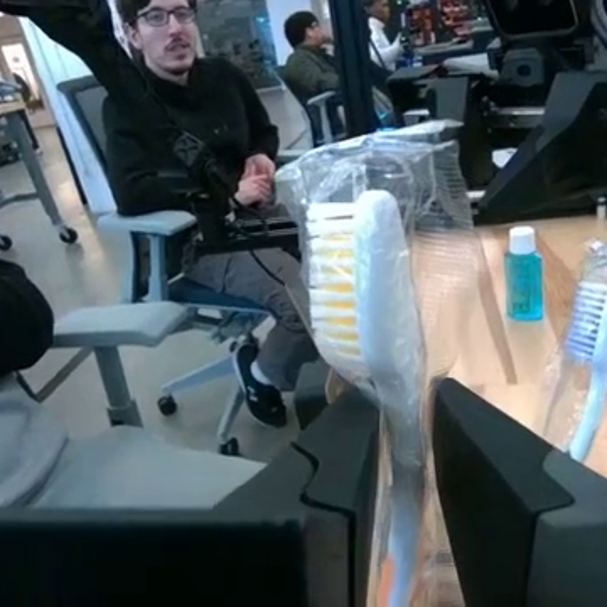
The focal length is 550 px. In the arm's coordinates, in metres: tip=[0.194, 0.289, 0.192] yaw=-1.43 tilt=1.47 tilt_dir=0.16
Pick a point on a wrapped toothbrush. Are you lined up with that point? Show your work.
Wrapped toothbrush: pixel (370, 321)
Where the gripper would land if lowered straight down: (406, 400)
Offset right in the image ~ -0.004 m
Offset up in the image ~ -0.012 m, after correcting for the viewing angle (in raw pixels, the point is above the landing spot)
Image right, in the arm's axes = (cos(yaw), sin(yaw)) = (cos(-1.43), sin(-1.43)) = (0.140, -0.990)
Image up, in the arm's axes = (-sin(yaw), cos(yaw)) = (0.990, 0.140)
Move = offset right * image right + offset up * image up = -0.004 * (0.140, -0.990) + (-0.012) * (0.990, 0.140) = (-0.012, 0.002) m
New position = tip + move = (0.194, 0.289) + (-0.012, 0.002) = (0.182, 0.291) m
Distance to move = sqrt((-0.012)**2 + 0.002**2) = 0.012 m
Lined up (within 0.02 m)? 0.012 < 0.02, so yes
